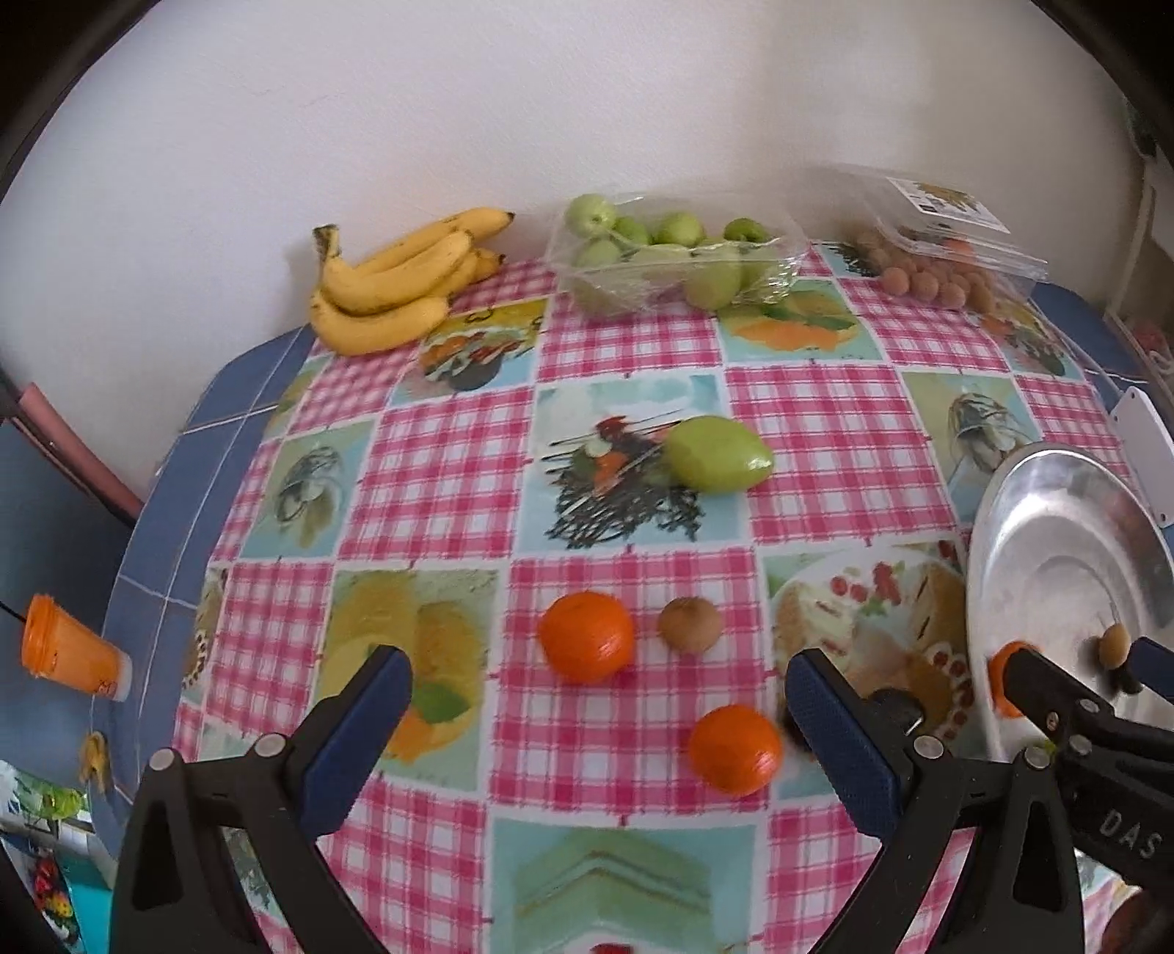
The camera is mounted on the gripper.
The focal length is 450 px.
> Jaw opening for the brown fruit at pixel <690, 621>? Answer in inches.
1 in.
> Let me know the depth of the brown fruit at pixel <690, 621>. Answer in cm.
18 cm.
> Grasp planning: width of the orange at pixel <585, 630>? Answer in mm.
39 mm.
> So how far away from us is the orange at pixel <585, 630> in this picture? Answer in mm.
177 mm.
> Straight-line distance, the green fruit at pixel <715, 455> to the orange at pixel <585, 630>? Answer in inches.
4 in.
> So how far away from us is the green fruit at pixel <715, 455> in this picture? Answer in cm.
21 cm.
